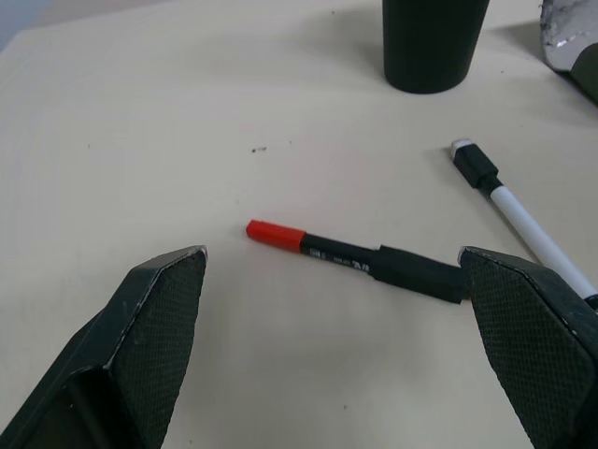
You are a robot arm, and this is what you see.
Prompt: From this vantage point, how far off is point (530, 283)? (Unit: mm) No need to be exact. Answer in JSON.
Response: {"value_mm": 73}

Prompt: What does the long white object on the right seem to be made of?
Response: It seems to be made of plastic.

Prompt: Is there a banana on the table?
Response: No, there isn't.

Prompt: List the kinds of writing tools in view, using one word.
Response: Markers

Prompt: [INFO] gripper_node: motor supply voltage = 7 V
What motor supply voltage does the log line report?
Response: The log line reports a motor supply voltage of 7 V.

